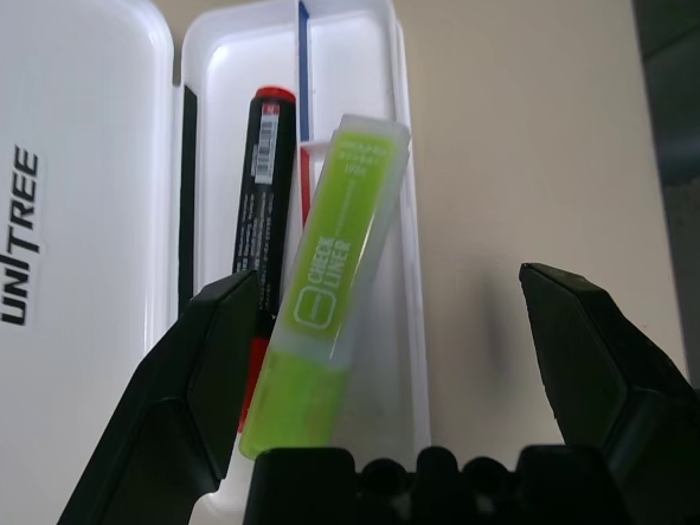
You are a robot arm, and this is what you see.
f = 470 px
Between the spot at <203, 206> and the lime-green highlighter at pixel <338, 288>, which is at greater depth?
The spot at <203, 206>

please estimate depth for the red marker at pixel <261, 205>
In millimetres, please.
168 mm

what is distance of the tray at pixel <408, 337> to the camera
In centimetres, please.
16.4 cm

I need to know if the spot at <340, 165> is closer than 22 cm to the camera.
Yep

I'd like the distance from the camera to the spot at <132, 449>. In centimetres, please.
7.0 cm

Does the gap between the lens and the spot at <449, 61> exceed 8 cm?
Yep

